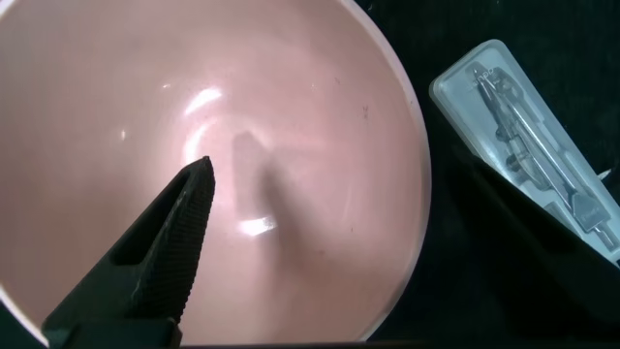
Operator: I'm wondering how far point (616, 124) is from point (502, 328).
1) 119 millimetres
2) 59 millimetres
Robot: 1) 119 millimetres
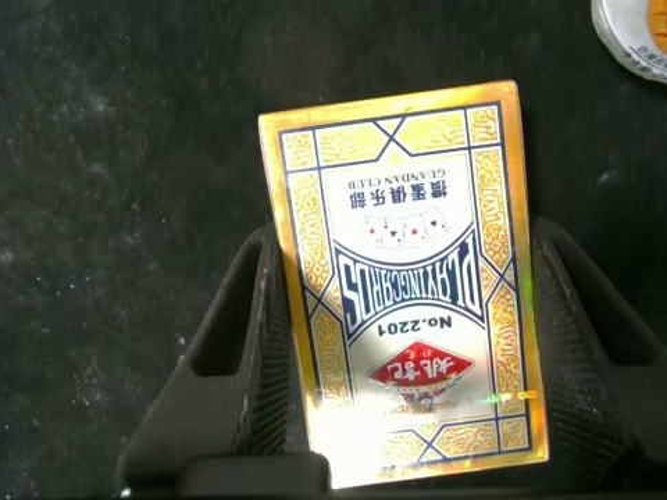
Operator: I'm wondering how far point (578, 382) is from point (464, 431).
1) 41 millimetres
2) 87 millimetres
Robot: 1) 41 millimetres
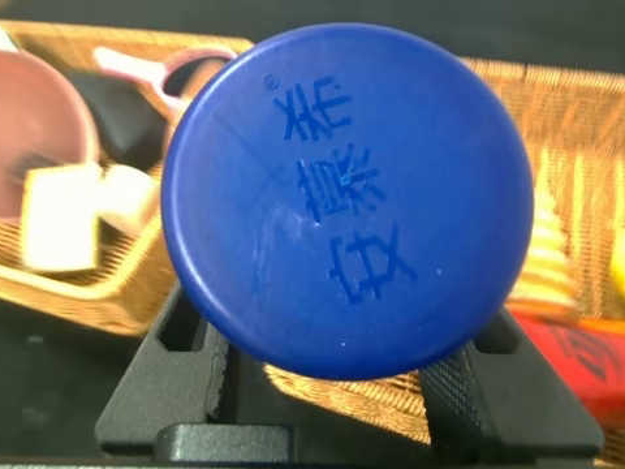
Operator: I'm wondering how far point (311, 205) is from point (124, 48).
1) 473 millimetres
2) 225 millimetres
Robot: 1) 473 millimetres
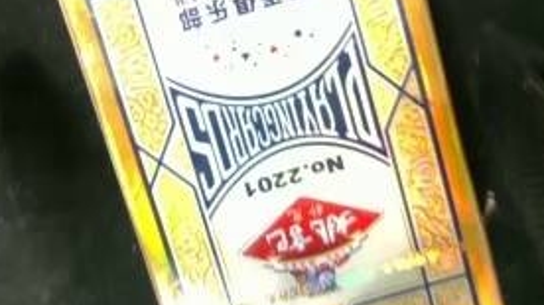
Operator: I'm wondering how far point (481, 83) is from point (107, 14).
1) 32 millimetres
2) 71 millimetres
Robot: 2) 71 millimetres
